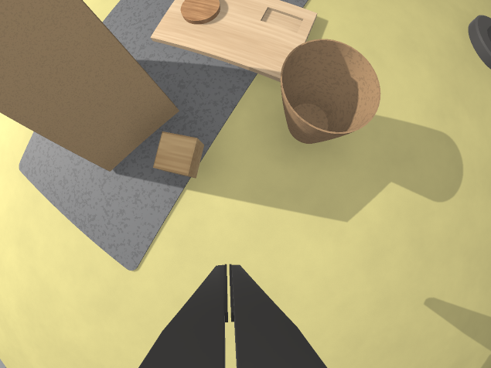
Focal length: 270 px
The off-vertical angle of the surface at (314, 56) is 7°.
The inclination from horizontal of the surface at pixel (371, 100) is 84°.
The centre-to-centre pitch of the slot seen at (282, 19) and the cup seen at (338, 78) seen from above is 12 centimetres.
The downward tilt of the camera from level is 86°.
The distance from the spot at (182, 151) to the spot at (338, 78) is 15 centimetres.
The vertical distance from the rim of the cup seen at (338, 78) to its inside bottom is 10 centimetres.
